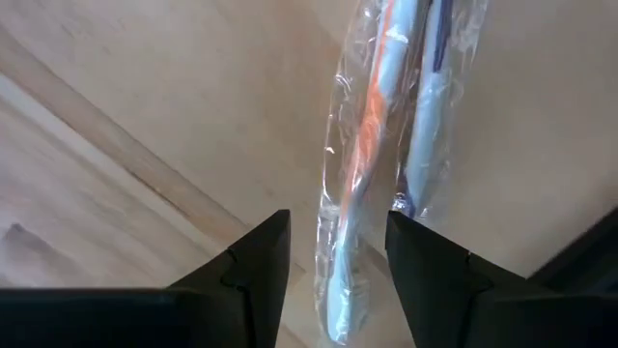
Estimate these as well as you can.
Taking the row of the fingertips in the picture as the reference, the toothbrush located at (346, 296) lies below it.
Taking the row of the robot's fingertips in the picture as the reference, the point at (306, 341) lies below it.
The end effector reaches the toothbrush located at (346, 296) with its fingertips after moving 0.5 cm to the right, 3.9 cm down and 1.2 cm forward.
